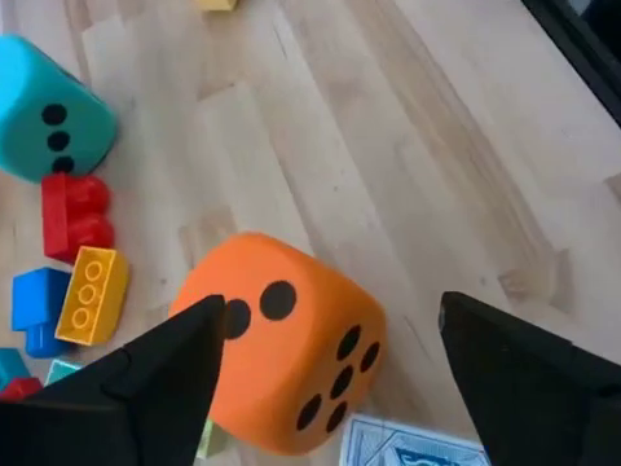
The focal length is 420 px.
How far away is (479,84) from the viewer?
0.888 feet

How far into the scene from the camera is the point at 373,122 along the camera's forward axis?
0.927ft

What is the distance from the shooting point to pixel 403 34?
0.967ft

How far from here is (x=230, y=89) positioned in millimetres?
322

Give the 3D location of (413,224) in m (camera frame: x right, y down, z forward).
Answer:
(0.062, -0.005, 0.258)

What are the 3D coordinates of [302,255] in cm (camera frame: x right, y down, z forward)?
(-0.4, 1.0, 18.4)

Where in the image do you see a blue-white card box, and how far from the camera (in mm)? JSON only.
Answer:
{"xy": [415, 444], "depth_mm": 210}

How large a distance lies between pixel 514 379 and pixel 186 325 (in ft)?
0.206

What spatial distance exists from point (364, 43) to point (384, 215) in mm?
130

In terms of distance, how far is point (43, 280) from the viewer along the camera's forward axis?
0.280 meters

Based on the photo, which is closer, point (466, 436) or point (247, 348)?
point (247, 348)

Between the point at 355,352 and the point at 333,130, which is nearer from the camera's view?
the point at 355,352

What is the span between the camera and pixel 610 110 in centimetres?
24.6

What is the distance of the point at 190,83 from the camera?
335 mm

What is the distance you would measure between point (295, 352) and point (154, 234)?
18.5cm

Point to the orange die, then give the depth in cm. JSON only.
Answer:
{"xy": [281, 343], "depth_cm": 16.4}

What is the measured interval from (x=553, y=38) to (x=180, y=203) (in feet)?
0.883

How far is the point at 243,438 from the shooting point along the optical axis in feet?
0.539

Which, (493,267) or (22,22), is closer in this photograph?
(493,267)
